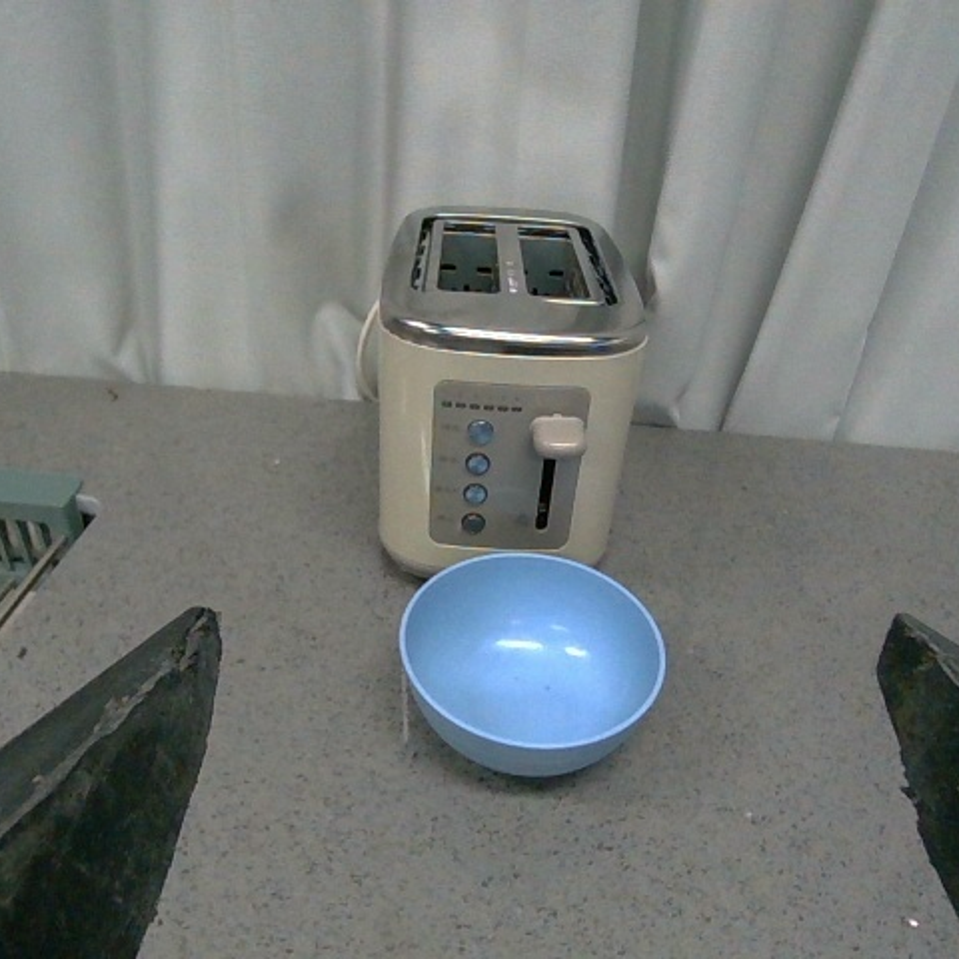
how much distance between gripper fingers and the blue bowl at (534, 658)
Use centimeters. 37.0 cm
